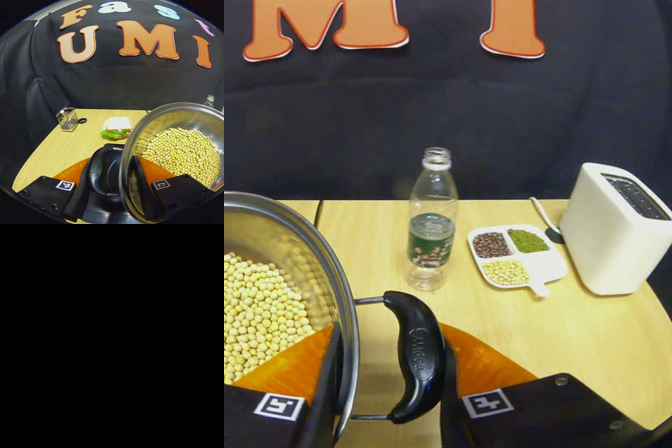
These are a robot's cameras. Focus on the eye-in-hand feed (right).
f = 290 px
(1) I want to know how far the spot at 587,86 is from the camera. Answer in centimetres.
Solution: 57 centimetres
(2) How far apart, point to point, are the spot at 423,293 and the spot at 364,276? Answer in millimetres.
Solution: 94 millimetres
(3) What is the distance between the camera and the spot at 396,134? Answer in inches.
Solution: 22 inches
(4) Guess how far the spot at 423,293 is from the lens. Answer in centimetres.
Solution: 39 centimetres
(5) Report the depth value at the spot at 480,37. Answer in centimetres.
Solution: 45 centimetres
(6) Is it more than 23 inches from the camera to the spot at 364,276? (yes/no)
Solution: no
